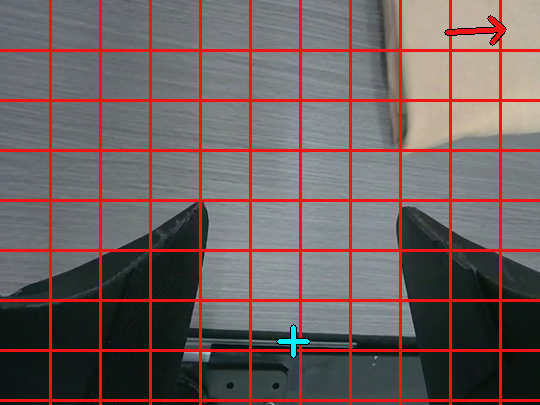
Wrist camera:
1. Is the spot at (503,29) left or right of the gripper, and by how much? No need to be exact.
That's 158mm right.
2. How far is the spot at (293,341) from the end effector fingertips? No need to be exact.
263mm.
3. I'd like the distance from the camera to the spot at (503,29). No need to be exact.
I'd estimate 327mm.
